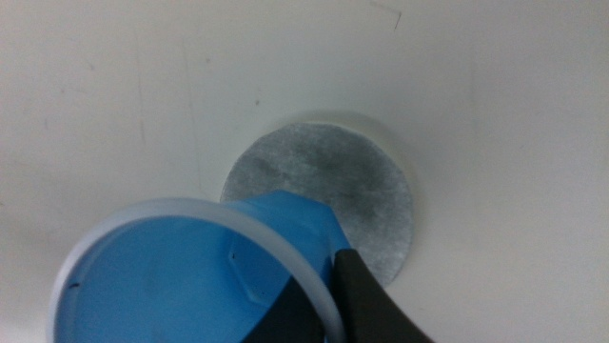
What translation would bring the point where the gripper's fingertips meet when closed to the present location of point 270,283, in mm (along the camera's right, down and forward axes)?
(-19, 13, 56)

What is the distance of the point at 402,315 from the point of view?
8.4 centimetres

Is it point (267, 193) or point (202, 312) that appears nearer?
point (202, 312)

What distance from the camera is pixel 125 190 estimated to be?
207 millimetres

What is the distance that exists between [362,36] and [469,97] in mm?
53

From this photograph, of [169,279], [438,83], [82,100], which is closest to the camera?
[169,279]

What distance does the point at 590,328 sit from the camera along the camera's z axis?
0.185m

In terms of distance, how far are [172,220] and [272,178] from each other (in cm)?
4.7

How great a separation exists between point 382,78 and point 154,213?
0.115 m

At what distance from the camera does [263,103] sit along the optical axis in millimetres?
196

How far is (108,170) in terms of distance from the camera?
208 mm

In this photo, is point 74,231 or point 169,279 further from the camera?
point 74,231

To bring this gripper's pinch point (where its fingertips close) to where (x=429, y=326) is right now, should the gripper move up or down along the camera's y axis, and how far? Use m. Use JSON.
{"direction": "down", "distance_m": 0.037}

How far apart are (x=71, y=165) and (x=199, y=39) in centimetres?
8.7

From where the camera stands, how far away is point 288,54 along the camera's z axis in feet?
0.633

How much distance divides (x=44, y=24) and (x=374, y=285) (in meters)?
0.202

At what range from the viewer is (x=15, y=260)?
0.218 metres

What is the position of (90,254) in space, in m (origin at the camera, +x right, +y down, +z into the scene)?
(-0.088, 0.034, 0.183)

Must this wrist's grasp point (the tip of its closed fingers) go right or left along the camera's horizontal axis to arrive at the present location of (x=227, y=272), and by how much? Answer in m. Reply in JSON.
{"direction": "left", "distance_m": 0.036}

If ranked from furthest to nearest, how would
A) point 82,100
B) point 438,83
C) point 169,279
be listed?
1. point 82,100
2. point 438,83
3. point 169,279

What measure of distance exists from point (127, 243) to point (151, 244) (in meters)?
0.010

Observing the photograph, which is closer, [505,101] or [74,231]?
[505,101]

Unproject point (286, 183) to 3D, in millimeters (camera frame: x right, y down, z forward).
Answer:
(-5, 4, 193)

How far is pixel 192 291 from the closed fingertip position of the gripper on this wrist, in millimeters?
69

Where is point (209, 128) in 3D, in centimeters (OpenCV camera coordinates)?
(-4.1, -2.1, 20.0)

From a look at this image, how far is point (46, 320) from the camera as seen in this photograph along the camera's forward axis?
21.4 cm

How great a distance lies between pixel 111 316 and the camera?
152 millimetres
